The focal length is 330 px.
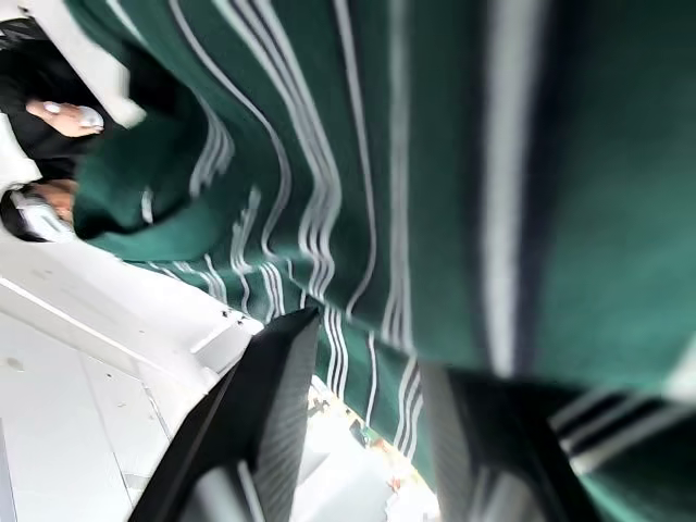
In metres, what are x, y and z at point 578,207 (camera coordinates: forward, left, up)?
(0.064, -0.043, 0.015)

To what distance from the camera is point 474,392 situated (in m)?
0.069

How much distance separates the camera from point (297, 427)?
0.248 feet

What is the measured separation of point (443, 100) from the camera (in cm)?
7.0

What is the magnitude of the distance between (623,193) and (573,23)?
0.030 metres

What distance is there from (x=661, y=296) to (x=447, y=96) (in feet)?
0.188

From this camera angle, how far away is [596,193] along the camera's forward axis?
0.062 m

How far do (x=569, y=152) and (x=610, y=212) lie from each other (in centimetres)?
1.4

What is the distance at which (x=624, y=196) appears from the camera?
0.060 meters

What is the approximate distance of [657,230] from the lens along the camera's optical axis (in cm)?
6.0

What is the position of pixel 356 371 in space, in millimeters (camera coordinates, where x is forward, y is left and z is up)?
(119, 0, -32)

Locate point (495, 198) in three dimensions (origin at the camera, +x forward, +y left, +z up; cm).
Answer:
(7.1, -3.0, 1.8)

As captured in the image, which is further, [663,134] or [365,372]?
[365,372]

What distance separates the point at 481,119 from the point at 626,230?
0.035m

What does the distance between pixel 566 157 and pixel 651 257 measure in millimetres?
25

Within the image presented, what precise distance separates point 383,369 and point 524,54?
8.8 cm

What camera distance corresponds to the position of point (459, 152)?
0.073 meters

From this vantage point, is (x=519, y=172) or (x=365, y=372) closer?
(x=519, y=172)

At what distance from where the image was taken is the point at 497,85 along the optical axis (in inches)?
2.45

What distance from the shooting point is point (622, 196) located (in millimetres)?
61
